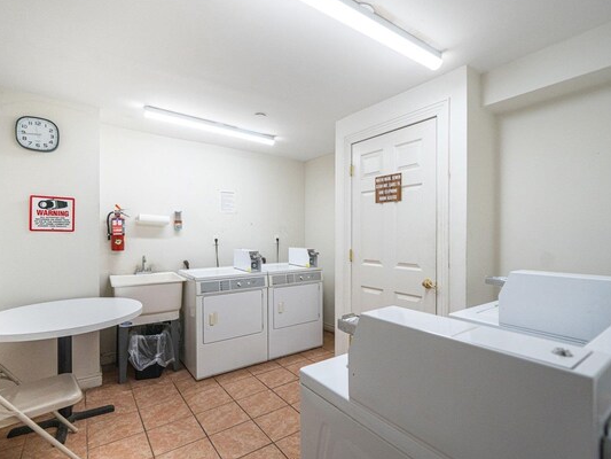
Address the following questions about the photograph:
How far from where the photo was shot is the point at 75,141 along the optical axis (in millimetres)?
2879

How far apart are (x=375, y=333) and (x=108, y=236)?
3.46 meters

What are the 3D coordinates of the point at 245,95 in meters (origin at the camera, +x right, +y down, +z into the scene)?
(-0.51, -1.15, 2.66)

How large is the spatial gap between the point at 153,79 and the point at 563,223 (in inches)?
125

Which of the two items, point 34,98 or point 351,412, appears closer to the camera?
point 351,412

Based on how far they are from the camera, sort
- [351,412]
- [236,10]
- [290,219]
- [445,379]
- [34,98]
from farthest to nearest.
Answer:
[290,219] > [34,98] > [236,10] > [351,412] > [445,379]

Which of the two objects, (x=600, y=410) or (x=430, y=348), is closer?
(x=600, y=410)

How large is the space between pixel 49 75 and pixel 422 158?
290cm

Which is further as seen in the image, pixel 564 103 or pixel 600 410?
pixel 564 103

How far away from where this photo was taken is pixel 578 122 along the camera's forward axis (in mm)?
1941

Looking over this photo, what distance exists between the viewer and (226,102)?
2.80m

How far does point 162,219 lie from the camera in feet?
11.9

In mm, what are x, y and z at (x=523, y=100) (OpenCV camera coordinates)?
(1571, -929, 2093)

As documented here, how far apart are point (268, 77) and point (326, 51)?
0.55 metres

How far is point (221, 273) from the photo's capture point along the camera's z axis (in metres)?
3.28

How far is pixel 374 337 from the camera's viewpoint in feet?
2.75

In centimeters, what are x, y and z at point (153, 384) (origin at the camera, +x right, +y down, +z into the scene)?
(-140, 143, 292)

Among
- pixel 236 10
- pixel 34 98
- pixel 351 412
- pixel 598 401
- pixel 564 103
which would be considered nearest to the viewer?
pixel 598 401

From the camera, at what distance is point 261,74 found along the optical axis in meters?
2.30

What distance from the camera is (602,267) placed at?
1830mm

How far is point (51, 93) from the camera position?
2.70m

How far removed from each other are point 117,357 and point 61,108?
2436 millimetres

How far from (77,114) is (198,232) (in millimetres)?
1697
